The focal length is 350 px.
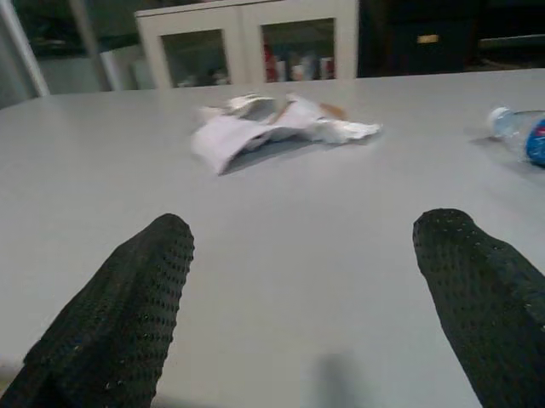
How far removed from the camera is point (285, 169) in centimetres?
38.3

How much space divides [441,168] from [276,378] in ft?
0.885

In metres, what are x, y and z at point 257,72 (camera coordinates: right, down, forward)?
(-0.061, -0.447, 1.189)

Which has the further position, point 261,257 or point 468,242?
point 261,257

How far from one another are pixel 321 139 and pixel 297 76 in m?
0.876

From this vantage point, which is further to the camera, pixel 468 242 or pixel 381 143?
pixel 381 143

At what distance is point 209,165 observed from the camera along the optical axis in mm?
406

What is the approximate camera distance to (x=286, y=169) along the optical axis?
1.254ft

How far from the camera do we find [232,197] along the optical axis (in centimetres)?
33.9

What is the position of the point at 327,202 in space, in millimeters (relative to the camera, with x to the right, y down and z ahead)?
(47, -1, 314)

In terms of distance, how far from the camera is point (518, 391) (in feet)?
0.196

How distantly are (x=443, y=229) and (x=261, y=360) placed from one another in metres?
0.136

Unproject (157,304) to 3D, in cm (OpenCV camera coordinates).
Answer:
(-2.6, 2.2, 7.6)

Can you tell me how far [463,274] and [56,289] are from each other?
10.48 inches

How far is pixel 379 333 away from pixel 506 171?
236 mm

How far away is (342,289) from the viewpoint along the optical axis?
0.223m

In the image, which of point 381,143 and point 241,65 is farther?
point 241,65

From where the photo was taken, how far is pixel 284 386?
171mm

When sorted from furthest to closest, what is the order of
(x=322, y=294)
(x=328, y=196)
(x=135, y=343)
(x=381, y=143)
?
(x=381, y=143) > (x=328, y=196) > (x=322, y=294) > (x=135, y=343)

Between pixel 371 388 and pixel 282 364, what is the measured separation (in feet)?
0.150

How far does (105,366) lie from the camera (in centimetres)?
5.8

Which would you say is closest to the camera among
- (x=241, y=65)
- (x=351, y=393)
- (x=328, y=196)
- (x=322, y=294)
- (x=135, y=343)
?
(x=135, y=343)

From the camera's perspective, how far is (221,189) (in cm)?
35.6
